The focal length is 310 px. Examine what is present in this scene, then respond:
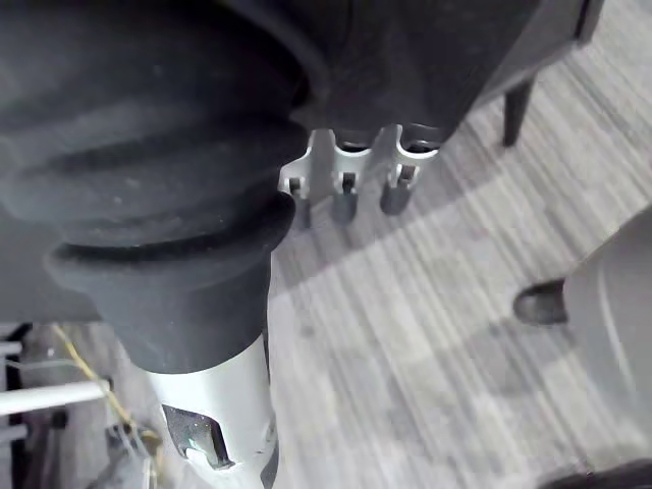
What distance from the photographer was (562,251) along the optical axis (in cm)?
52.4

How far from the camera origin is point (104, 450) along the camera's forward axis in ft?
3.388

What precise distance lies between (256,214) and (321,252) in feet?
2.238

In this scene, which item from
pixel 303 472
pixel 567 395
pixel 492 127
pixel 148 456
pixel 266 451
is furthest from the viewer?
pixel 148 456

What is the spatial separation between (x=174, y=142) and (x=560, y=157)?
0.685 m

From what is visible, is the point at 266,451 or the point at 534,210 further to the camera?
the point at 534,210

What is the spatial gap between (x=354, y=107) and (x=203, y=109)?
0.040m

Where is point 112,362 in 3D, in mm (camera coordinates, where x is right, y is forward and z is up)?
(-718, 1083, -372)

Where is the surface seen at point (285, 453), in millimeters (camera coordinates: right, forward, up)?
(-75, 729, -467)

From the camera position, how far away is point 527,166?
0.561m

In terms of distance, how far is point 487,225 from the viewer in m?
0.578

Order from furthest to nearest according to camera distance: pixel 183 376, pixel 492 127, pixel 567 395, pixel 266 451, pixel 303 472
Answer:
pixel 303 472, pixel 492 127, pixel 567 395, pixel 266 451, pixel 183 376

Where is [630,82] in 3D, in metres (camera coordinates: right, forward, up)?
(0.534, 0.511, 0.298)

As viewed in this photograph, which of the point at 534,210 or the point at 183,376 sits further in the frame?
the point at 534,210

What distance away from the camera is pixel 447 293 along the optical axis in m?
0.599

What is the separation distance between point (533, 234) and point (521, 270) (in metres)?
0.066

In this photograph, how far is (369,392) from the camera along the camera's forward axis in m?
0.649

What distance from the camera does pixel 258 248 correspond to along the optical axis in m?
0.064

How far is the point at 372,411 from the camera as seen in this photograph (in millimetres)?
641

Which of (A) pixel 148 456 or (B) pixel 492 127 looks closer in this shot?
(B) pixel 492 127

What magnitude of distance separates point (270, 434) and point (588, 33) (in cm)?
51.8

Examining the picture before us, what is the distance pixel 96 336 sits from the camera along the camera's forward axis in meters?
1.163

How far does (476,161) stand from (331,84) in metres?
0.637
